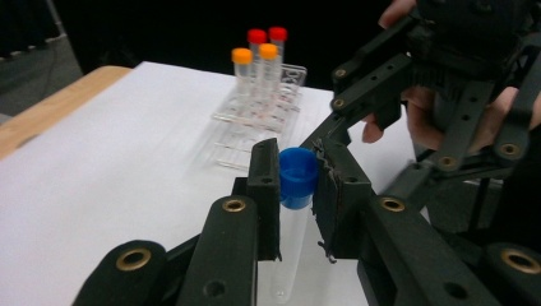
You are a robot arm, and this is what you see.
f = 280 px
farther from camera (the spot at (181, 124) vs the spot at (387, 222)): spot at (181, 124)
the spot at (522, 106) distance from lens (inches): 4.6
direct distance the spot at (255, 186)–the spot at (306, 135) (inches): 13.1
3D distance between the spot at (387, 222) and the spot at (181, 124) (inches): 15.0
